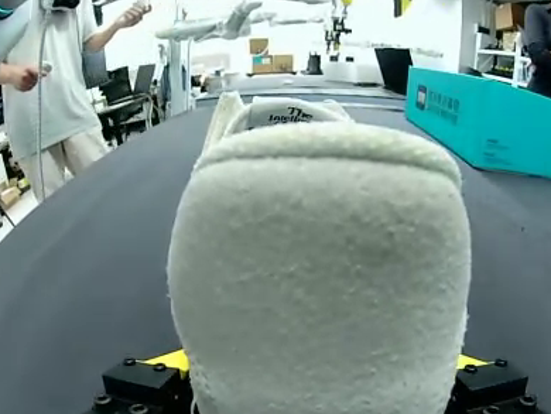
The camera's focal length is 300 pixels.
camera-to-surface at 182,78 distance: 7 ft.
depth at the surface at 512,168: 1 ft.
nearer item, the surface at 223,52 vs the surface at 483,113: The surface at 483,113.
